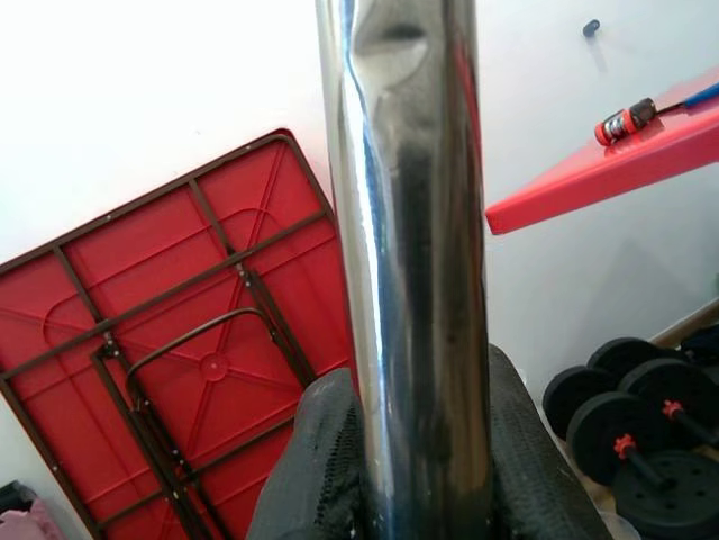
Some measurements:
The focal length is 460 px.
Prompt: In terms of distance from the camera, does pixel <478, 216> exceed pixel <73, 117>?
Response: No.

Prompt: Which is the more distant of pixel <448, 285> and pixel <64, 378>?
Response: Pixel <64, 378>.

Prompt: What's the z-distance of pixel <120, 199> from the camera? (Unit: mm)
Response: Approximately 1065 mm.

